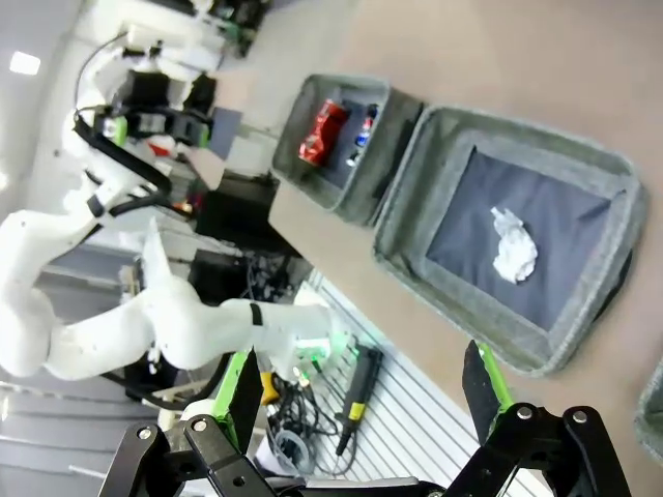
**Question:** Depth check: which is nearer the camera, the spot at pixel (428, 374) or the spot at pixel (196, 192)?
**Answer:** the spot at pixel (428, 374)

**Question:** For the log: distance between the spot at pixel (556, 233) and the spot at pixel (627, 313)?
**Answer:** approximately 11.9 cm

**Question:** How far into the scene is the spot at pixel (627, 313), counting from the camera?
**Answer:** approximately 28.8 cm

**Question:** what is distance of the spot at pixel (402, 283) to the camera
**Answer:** approximately 44.8 cm

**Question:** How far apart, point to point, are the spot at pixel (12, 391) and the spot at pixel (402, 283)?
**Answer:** approximately 366.9 cm

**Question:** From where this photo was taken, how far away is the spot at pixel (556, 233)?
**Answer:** approximately 36.3 cm

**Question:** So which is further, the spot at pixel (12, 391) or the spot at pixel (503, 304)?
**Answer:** the spot at pixel (12, 391)

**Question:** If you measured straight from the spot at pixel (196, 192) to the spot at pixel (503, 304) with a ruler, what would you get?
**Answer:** approximately 179.5 cm

